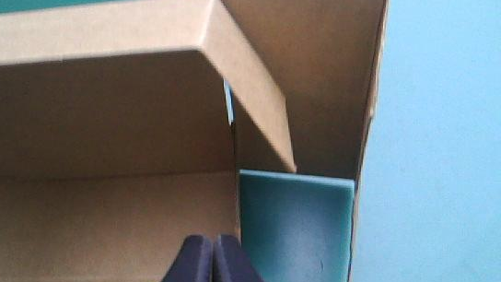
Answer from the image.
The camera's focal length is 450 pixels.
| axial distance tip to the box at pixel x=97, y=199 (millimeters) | 265 |
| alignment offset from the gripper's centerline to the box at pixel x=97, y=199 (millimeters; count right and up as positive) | (-100, -116) |
